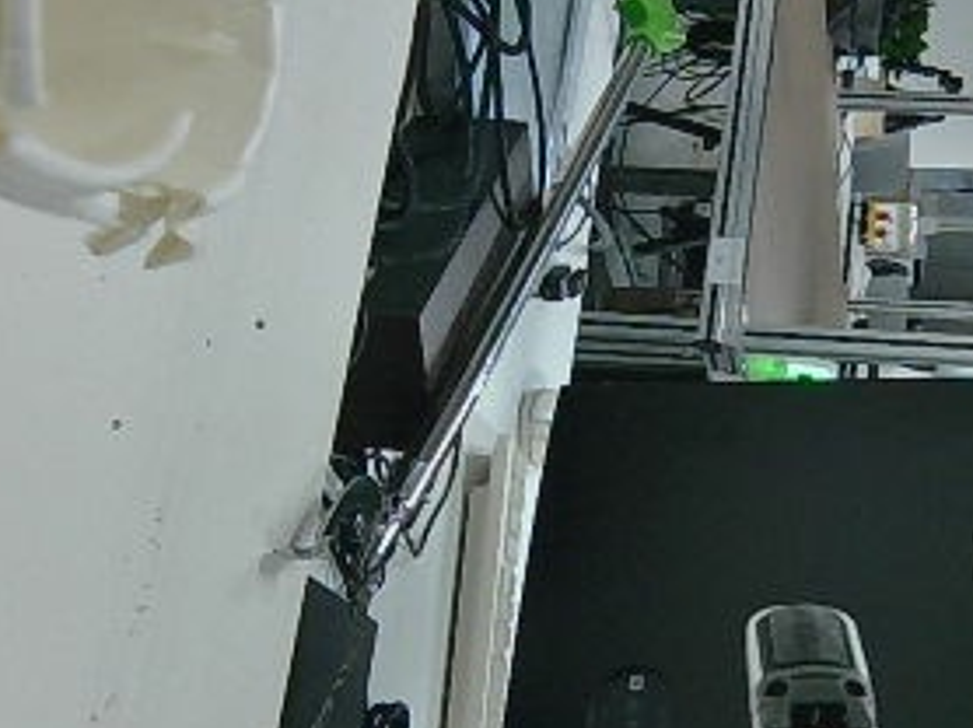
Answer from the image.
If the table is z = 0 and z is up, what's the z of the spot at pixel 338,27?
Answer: 0.0 in
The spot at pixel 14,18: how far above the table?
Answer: 4.5 in
